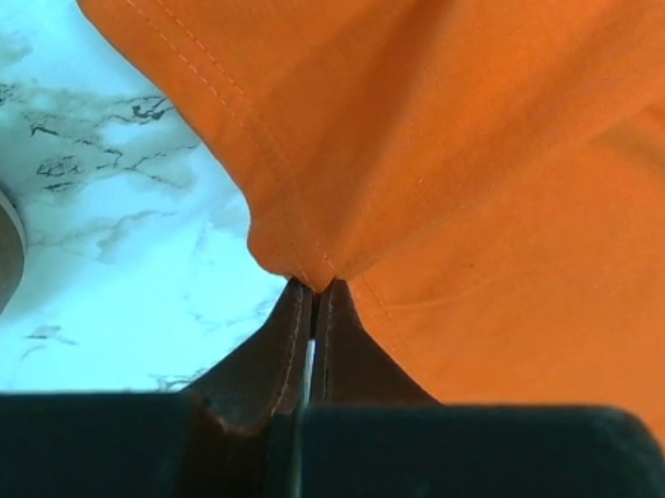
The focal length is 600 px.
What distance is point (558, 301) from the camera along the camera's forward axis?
0.223m

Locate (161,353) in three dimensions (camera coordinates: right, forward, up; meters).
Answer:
(-0.067, 0.238, -0.041)

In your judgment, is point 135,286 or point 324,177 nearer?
point 324,177

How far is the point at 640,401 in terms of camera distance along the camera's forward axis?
254 millimetres

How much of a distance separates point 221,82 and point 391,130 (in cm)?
5.0

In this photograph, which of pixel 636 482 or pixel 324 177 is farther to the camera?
pixel 324 177

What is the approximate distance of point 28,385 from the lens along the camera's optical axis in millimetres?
245

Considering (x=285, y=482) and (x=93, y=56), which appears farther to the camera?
(x=93, y=56)

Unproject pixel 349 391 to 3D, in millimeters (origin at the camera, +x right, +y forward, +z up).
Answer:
(2, 80, -19)

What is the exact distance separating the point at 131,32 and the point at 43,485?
15.0 centimetres

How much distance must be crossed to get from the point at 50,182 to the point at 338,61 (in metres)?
0.104

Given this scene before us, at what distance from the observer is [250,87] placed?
16.8 centimetres

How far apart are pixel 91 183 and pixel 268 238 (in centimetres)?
6.6

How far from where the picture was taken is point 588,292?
221mm

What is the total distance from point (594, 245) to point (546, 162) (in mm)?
45

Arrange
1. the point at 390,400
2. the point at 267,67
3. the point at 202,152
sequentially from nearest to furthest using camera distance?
the point at 390,400 < the point at 267,67 < the point at 202,152

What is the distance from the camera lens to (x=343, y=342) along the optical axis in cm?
10.1

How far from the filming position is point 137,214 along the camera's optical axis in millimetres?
203

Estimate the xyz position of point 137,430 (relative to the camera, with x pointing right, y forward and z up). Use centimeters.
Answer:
(-1.1, 3.3, -1.0)

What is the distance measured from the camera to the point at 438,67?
160mm

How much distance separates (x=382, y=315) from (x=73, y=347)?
12.1 centimetres

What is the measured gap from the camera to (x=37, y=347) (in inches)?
9.23

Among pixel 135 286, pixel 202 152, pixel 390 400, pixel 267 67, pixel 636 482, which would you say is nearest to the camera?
pixel 636 482
